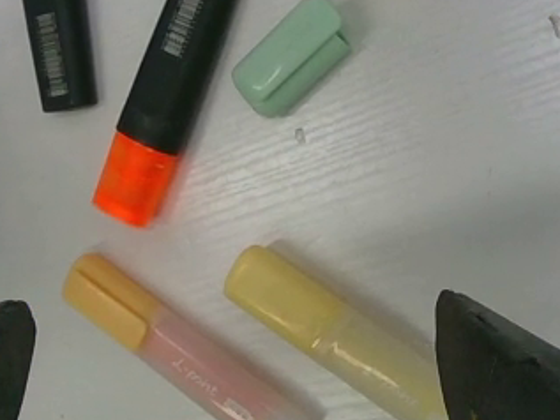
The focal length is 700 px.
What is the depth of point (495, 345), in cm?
11.1
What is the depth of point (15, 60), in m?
0.300
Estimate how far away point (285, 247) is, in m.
0.261
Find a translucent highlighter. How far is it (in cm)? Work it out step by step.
Pixel: (246, 403)
Endpoints: (170, 382), (203, 336)
Size in pixels = √((203 - 170)² + (382 - 336)²) = 57 px
True size ≈ 2.2 cm
Distance from the camera = focal length · true size / size in pixels = 700 · 2.2 / 57 = 27.0 cm
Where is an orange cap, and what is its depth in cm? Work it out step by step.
Pixel: (136, 177)
Endpoints: (119, 218), (147, 147)
Size in pixels = √((147 - 119)² + (218 - 147)²) = 76 px
True size ≈ 3.0 cm
Distance from the camera = focal length · true size / size in pixels = 700 · 3.0 / 76 = 27.6 cm
